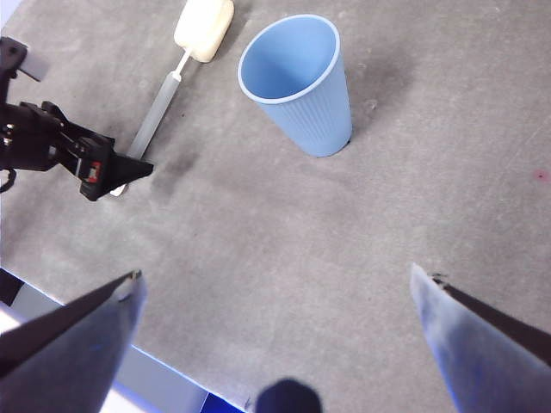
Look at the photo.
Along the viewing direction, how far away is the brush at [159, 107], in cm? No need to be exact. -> 48cm.
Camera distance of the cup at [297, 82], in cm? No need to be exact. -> 36cm.
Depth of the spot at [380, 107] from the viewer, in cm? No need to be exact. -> 38cm.
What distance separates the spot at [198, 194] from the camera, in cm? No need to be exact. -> 42cm.
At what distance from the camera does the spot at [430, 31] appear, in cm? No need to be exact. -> 39cm.
